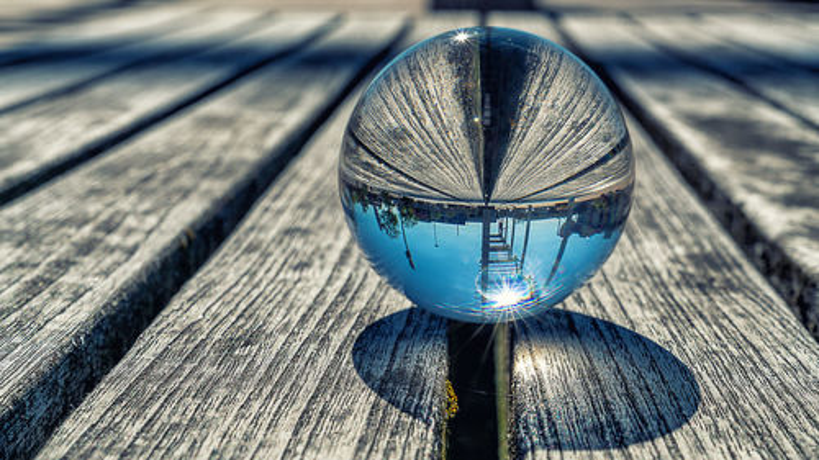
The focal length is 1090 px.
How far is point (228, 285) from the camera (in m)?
0.348
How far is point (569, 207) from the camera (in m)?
0.293
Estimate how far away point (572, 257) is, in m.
0.300
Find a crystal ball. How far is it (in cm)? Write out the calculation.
Pixel: (487, 172)
Endpoints: (474, 28), (500, 320)
Size in the image = sqrt((500 - 474)^2 + (320 - 28)^2) = 293 px
Physical size ≈ 8.0 cm
Depth = focal length * physical size / size in the image = 1090 * 8.0 / 293 = 29.8 cm
